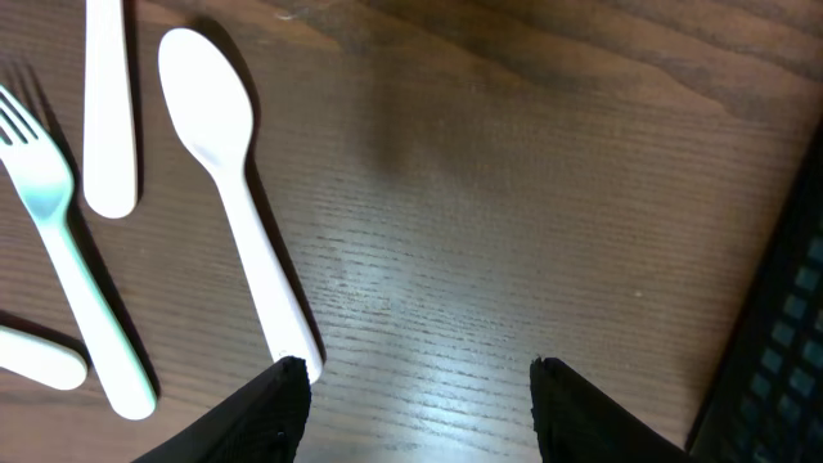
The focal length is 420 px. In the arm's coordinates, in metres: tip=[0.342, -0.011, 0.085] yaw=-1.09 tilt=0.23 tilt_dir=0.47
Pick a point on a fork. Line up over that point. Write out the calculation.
Fork: at (32, 158)
Where the gripper would land: (412, 259)
Gap right in the picture ≈ -0.163 m
Gap up in the picture ≈ 0.044 m
Picture right, in the arm's axes = (cos(yaw), sin(yaw)) = (cos(-1.09), sin(-1.09)) = (0.462, -0.887)
Picture up, in the arm's axes = (-sin(yaw), cos(yaw)) = (0.887, 0.462)
Move = gap right × picture right + gap up × picture up = -0.163 × (0.462, -0.887) + 0.044 × (0.887, 0.462) = (-0.036, 0.165) m
Target = tip + move = (0.342, -0.011) + (-0.036, 0.165) = (0.306, 0.154) m
Length of the move = √((-0.036)² + 0.165²) = 0.169 m
Lined up already (within 0.02 m)? 0.169 ≥ 0.02, so no
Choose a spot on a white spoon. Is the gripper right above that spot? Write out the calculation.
White spoon: at (35, 358)
Where the gripper would land: (412, 259)
Gap right in the picture ≈ -0.182 m
Gap up in the picture ≈ -0.051 m
Picture right, in the arm's axes = (cos(yaw), sin(yaw)) = (cos(-1.09), sin(-1.09)) = (0.462, -0.887)
Picture up, in the arm's axes = (-sin(yaw), cos(yaw)) = (0.887, 0.462)
Move = gap right × picture right + gap up × picture up = -0.182 × (0.462, -0.887) + (-0.051) × (0.887, 0.462) = (-0.129, 0.138) m
Target = tip + move = (0.342, -0.011) + (-0.129, 0.138) = (0.213, 0.127) m
Length of the move = √((-0.129)² + 0.138²) = 0.189 m
Lined up (within 0.02 m)? 0.189 ≥ 0.02, so no
